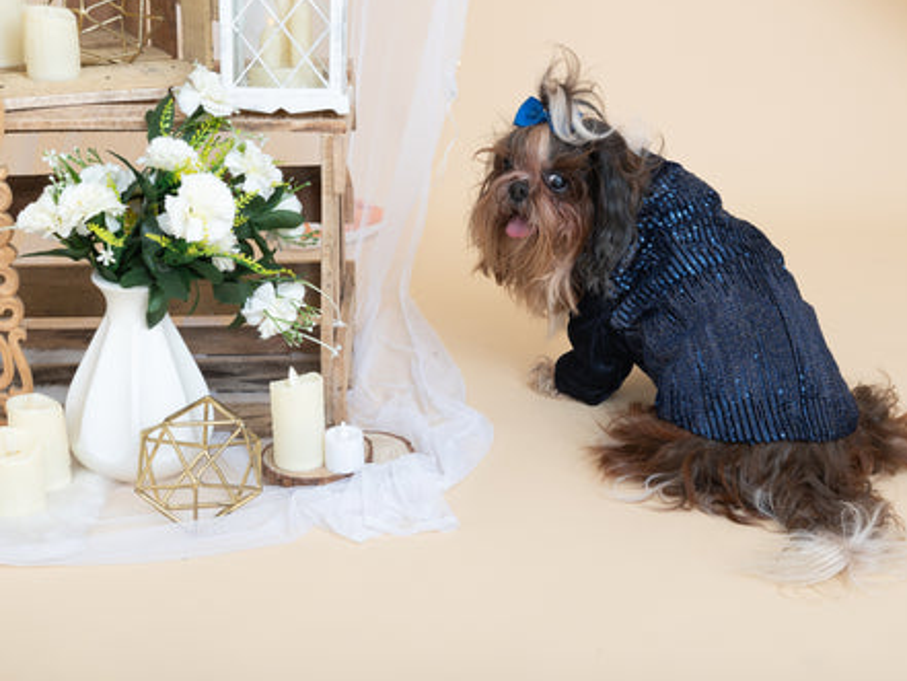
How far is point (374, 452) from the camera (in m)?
2.26
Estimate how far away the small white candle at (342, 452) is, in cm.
219.5
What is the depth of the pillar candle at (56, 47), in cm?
224.4
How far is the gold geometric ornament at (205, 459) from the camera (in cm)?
211.8
